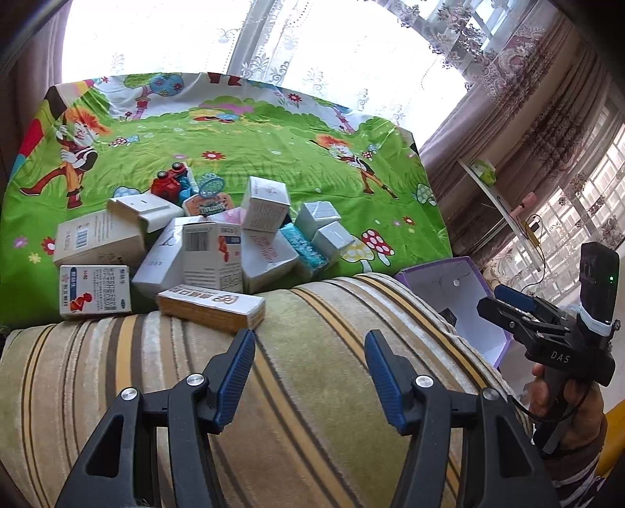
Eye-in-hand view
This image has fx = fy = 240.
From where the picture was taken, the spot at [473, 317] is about 19.6 in away.
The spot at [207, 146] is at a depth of 14.2 in.
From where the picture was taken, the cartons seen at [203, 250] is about 7.0 in away.
